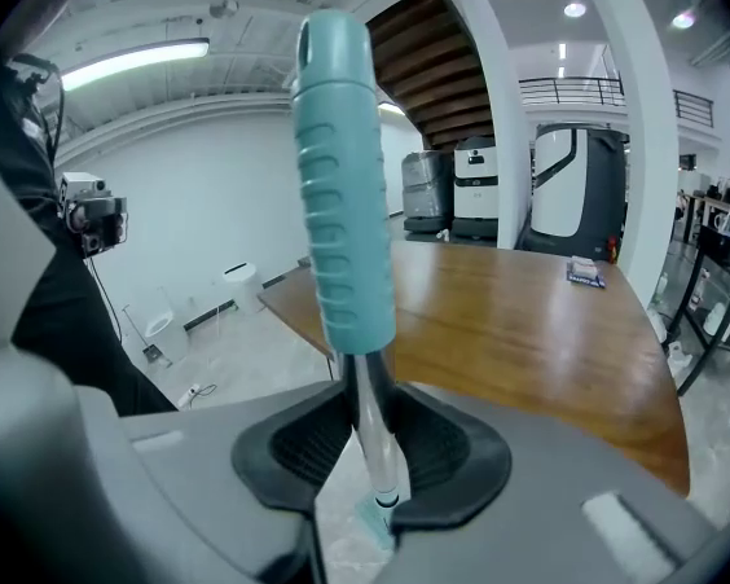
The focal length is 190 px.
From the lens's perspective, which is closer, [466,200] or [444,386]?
[444,386]

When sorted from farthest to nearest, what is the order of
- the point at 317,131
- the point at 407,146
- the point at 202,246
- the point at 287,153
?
the point at 407,146
the point at 287,153
the point at 202,246
the point at 317,131

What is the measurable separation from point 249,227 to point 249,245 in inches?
9.99

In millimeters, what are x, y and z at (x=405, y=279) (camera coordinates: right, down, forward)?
(108, -34, 508)

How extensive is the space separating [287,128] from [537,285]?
3544mm

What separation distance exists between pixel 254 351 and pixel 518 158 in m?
2.63

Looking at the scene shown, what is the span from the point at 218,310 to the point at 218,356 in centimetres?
107.4

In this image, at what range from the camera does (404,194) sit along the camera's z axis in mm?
2473

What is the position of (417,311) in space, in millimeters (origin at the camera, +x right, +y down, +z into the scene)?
(104, 39, 377)

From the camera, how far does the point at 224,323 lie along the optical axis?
2126mm

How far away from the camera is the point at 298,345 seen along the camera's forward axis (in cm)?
153.9

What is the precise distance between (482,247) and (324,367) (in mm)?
1173

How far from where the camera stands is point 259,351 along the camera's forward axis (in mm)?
1557

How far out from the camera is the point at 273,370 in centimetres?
132.7

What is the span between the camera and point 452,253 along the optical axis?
0.60m

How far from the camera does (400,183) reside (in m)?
4.23

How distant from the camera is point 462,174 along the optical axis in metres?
1.70

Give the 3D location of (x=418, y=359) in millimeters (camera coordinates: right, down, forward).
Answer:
(78, 100, 274)

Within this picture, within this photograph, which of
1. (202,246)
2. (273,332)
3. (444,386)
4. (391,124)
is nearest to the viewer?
(444,386)

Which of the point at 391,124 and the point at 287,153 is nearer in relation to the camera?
the point at 287,153

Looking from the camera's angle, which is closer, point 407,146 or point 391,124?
point 391,124

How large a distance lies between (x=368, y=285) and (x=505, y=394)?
245 mm

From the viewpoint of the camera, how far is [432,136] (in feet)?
8.20
